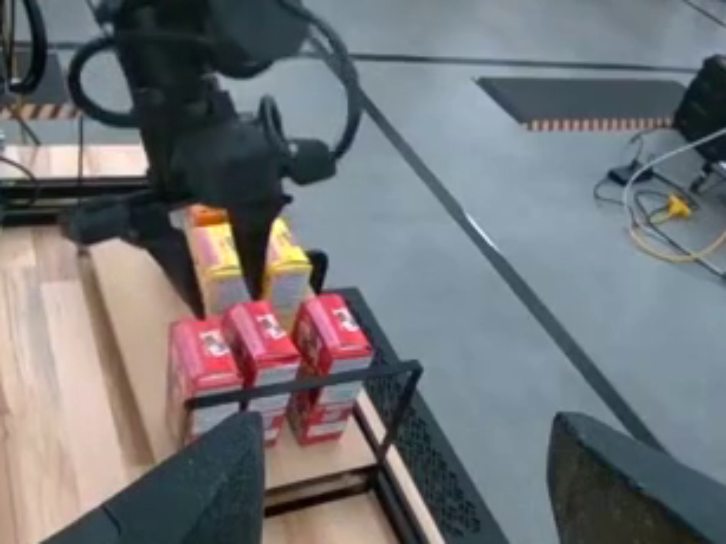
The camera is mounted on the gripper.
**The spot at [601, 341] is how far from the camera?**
About 2.465 m

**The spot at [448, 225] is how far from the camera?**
About 2.792 m

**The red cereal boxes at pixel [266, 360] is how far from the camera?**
About 0.618 m

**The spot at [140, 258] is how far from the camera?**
About 0.859 m

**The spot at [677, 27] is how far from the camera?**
About 5.465 m

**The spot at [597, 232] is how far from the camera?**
About 2.999 m

